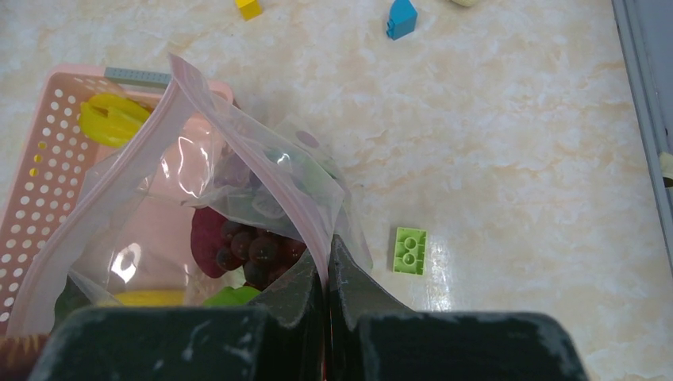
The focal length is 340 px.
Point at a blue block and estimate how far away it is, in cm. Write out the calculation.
Pixel: (402, 17)
Opposite edges: (388, 17), (416, 23)
Size in the image = sqrt((416 - 388)**2 + (23 - 17)**2) = 29 px
Real size ~ 3.4 cm
Distance from the camera = focal length * real size / size in the image = 340 * 3.4 / 29 = 39.9 cm
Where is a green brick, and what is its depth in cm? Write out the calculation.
Pixel: (409, 250)
Opposite edges: (408, 273), (411, 228)
Size in the image = sqrt((411 - 408)**2 + (273 - 228)**2) = 45 px
Real size ~ 4.7 cm
Distance from the camera = focal length * real size / size in the image = 340 * 4.7 / 45 = 35.5 cm
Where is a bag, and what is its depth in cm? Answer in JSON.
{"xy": [159, 215], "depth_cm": 39.6}
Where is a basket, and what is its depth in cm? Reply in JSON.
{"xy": [48, 159], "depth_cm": 36.7}
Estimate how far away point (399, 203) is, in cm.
38.7
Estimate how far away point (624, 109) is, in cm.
38.5
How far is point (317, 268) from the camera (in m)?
0.103
